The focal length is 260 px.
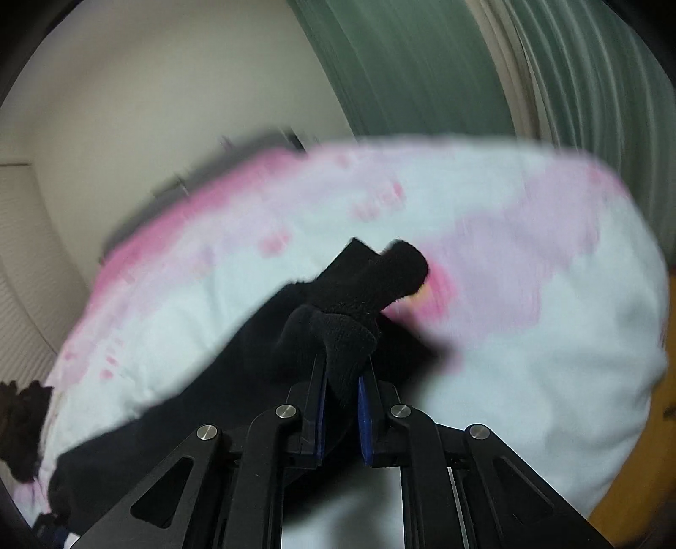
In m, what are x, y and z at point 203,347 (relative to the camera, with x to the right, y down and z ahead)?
(-0.134, 0.057, 0.224)

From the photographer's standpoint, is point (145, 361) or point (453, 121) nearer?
point (145, 361)

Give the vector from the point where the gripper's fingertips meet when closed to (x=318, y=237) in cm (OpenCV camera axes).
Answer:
(-2.6, -9.6, 16.0)

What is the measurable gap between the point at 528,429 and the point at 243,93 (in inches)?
99.19

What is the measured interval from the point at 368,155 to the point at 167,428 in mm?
573

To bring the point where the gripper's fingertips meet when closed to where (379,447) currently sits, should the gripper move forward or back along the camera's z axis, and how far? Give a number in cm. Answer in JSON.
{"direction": "back", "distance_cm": 6.5}

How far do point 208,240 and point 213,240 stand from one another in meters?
0.024

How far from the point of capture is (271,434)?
63 millimetres

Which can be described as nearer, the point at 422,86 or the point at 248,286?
the point at 248,286

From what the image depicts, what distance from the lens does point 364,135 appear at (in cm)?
198.1

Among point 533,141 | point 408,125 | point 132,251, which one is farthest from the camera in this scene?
point 408,125

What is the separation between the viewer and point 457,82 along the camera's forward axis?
0.994 m

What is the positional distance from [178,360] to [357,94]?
2224mm

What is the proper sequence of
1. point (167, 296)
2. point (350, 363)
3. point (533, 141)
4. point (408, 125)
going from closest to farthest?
point (350, 363) → point (167, 296) → point (533, 141) → point (408, 125)

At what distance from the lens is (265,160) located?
4.478ft

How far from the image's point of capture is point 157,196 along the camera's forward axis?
1550 millimetres

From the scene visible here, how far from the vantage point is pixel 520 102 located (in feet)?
2.550

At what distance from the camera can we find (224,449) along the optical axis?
60mm

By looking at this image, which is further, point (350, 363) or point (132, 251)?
point (132, 251)

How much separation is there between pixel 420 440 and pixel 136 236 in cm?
185.3

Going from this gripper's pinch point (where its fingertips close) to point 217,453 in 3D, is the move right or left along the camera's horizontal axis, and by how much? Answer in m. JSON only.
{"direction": "left", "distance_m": 0.036}

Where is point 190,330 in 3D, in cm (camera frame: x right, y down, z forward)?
(-16.9, 4.6, 25.4)

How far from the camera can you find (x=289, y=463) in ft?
0.200

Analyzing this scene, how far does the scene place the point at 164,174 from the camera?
5.425 feet

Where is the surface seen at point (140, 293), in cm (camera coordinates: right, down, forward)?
(-40.1, 0.8, 40.4)

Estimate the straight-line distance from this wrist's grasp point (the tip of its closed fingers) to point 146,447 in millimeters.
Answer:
217

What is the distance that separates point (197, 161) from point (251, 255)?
207.2 centimetres
